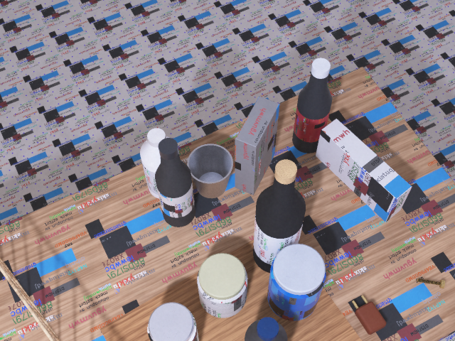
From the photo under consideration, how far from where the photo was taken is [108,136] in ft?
7.544

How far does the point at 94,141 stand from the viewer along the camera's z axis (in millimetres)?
2288

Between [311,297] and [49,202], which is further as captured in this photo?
[49,202]

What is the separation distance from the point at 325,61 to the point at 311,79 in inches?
1.54

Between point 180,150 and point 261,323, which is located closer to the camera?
point 261,323

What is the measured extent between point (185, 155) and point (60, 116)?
1210mm

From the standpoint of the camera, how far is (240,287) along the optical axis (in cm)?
102.0

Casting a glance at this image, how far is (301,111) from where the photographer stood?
1161 mm

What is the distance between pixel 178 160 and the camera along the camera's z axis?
40.32 inches

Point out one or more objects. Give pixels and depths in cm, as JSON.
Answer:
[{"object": "jar", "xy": [296, 282], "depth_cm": 98.4}, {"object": "bottle", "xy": [174, 185], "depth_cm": 105.8}]

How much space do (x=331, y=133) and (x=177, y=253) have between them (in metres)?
0.350

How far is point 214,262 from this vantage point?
1.040 meters

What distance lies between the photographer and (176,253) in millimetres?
1160

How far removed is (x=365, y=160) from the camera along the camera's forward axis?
114.5 centimetres

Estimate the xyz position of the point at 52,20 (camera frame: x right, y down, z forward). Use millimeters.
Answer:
(-689, -589, 2569)

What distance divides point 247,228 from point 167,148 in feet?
0.867

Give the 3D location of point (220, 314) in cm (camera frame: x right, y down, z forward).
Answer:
(-1.2, 23.8, 107.8)

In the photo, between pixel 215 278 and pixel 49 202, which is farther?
pixel 49 202
